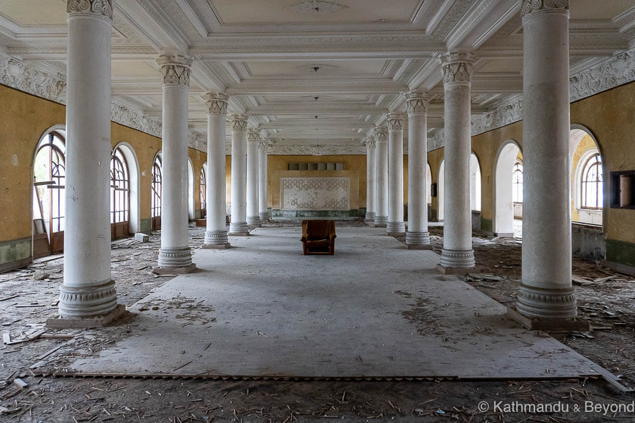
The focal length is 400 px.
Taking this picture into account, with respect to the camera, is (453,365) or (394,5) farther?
(394,5)

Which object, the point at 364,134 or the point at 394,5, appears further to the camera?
the point at 364,134

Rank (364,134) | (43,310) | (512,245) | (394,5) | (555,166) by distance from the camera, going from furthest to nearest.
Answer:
(364,134)
(512,245)
(394,5)
(43,310)
(555,166)

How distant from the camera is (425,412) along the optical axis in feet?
10.4

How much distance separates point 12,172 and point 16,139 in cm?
79

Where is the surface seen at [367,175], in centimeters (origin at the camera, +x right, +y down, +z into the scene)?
(300, -216, 2373)

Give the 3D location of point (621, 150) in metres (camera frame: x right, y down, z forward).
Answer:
(7.06, -1.42, 9.26)

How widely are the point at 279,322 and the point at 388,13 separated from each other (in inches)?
237

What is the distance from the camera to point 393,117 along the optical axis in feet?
50.9

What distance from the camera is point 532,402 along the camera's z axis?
3303mm

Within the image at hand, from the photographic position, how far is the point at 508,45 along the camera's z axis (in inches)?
331

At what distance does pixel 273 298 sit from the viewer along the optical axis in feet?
21.5

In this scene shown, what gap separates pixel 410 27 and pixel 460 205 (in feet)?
12.7

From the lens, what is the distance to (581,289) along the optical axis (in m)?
7.34

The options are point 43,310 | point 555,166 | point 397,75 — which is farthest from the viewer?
point 397,75

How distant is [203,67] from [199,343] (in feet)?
25.0

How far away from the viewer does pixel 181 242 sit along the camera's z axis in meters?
8.84

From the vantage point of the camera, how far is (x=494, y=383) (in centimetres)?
362

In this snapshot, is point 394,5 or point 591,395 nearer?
point 591,395

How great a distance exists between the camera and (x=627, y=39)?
27.8 feet

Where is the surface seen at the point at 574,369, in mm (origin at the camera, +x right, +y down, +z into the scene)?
(2490, 1534, 3852)

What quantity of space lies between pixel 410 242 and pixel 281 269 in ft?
16.8

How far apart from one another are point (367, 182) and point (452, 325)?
61.8ft
